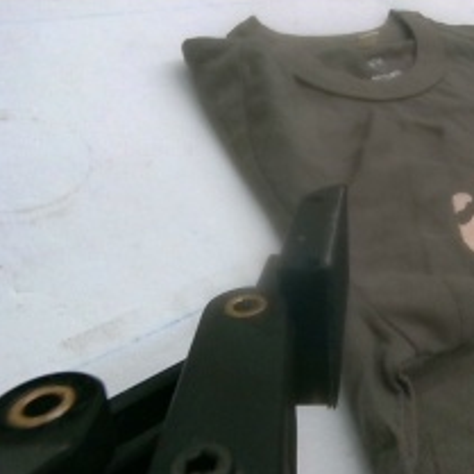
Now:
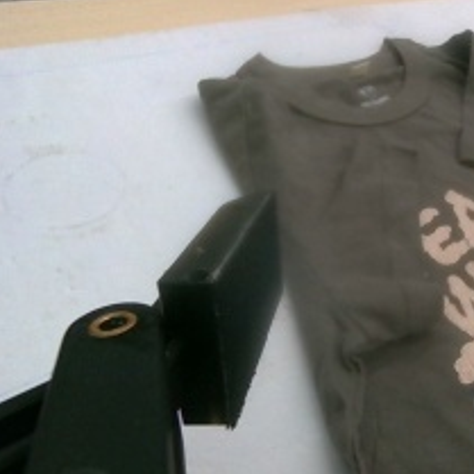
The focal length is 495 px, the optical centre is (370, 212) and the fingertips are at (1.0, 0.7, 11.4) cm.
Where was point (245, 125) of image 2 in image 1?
[242, 91]
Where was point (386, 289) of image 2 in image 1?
[430, 287]
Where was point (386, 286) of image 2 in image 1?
[429, 284]
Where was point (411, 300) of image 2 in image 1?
[463, 300]
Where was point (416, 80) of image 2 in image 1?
[429, 55]
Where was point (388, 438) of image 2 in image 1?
out of view
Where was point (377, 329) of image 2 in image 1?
[425, 339]
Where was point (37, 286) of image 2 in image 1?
out of view
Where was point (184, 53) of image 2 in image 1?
[163, 14]
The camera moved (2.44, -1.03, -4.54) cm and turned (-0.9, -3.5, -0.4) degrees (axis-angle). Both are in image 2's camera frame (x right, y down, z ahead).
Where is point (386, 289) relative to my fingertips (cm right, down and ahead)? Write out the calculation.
Same point in image 1: (430, 287)
Lens distortion: small
With the camera's turn undone = (430, 287) rotated by (0.9, 3.5, 0.4) degrees = (460, 280)
Disparity in x = 460 − 386 = 74 px
Pixels from centre = 460 − 370 = 90 px
Depth = (focal length × move right − pixels from centre × move ahead) ÷ disparity = (495 × 2.44 − 90 × (-4.54)) ÷ 74 = (1207.8 − (-408.6)) ÷ 74 = 1616.4 ÷ 74 = 21.8 cm
Right of the camera = (x − centre x) × depth ÷ focal length = (386 − 370) × 21.8 ÷ 495 = 0.7 cm
Down from the camera = (y − centre y) × depth ÷ focal length = (289 − 212) × 21.8 ÷ 495 = 3.4 cm
From the fingertips = (right, down, depth) − fingertips = (0.7, 3.4, 21.8) − (1.0, 0.7, 11.4) = (-0.3, 2.7, 10.4) cm
Is that point where the fingertips would close? no
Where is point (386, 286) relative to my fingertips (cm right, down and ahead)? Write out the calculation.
Same point in image 1: (429, 284)
Lens distortion: small
With the camera's turn undone = (429, 284) rotated by (0.9, 3.5, 0.4) degrees = (459, 277)
Disparity in x = 459 − 386 = 73 px
Pixels from centre = 459 − 370 = 89 px
Depth = (focal length × move right − pixels from centre × move ahead) ÷ disparity = (495 × 2.44 − 89 × (-4.54)) ÷ 73 = (1207.8 − (-404.06)) ÷ 73 = 1611.86 ÷ 73 = 22.1 cm
Right of the camera = (x − centre x) × depth ÷ focal length = (386 − 370) × 22.1 ÷ 495 = 0.7 cm
Down from the camera = (y − centre y) × depth ÷ focal length = (286 − 212) × 22.1 ÷ 495 = 3.3 cm
From the fingertips = (right, down, depth) − fingertips = (0.7, 3.3, 22.1) − (1.0, 0.7, 11.4) = (-0.3, 2.6, 10.7) cm
Is that point where the fingertips would close? no
